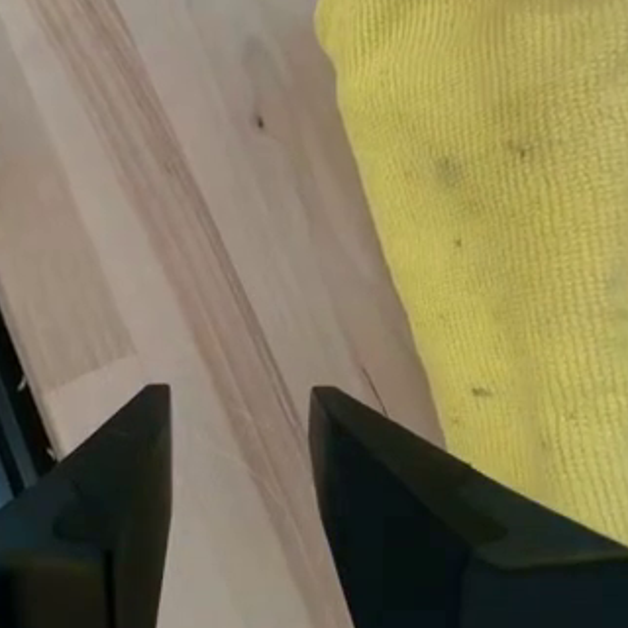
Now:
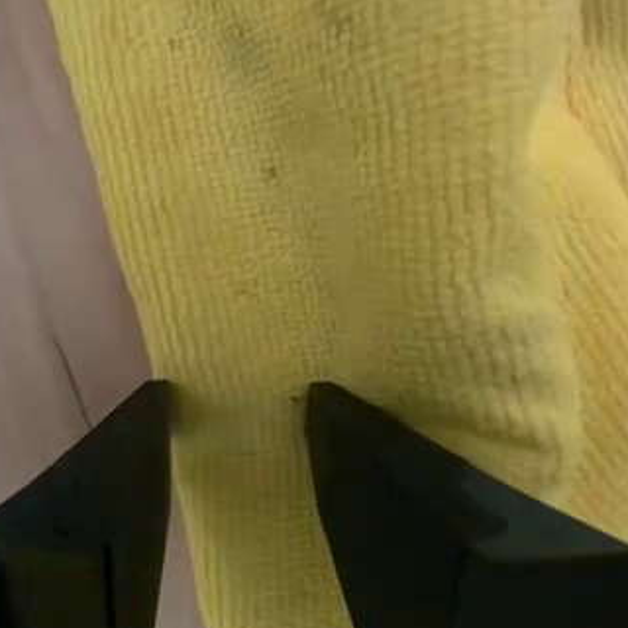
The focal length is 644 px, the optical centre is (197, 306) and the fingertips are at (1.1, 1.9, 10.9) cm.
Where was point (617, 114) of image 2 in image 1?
out of view
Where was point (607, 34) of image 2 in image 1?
out of view
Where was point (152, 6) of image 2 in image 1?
[395, 154]
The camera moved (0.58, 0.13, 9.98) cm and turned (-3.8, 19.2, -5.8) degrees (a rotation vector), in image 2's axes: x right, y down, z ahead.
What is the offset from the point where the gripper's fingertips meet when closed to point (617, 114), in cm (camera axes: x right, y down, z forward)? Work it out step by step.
In image 1: out of view, so can't triangulate
Estimated depth ~ 10.5 cm
Right of the camera = (x - centre x) * depth / focal length = (617 - 197) * 10.5 / 644 = 6.8 cm
Down from the camera = (y - centre y) * depth / focal length = (114 - 306) * 10.5 / 644 = -3.1 cm
From the fingertips = (right, down, depth) - fingertips = (6.8, -3.1, 10.5) - (1.1, 1.9, 10.9) = (5.7, -5.0, -0.4) cm
Is that point where the fingertips would close? no
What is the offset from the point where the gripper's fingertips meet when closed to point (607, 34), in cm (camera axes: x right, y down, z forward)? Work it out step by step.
In image 1: out of view, so can't triangulate
Estimated depth ~ 10.6 cm
Right of the camera = (x - centre x) * depth / focal length = (607 - 197) * 10.6 / 644 = 6.7 cm
Down from the camera = (y - centre y) * depth / focal length = (34 - 306) * 10.6 / 644 = -4.5 cm
From the fingertips = (right, down, depth) - fingertips = (6.7, -4.5, 10.6) - (1.1, 1.9, 10.9) = (5.6, -6.4, -0.3) cm
Is that point where the fingertips would close? no
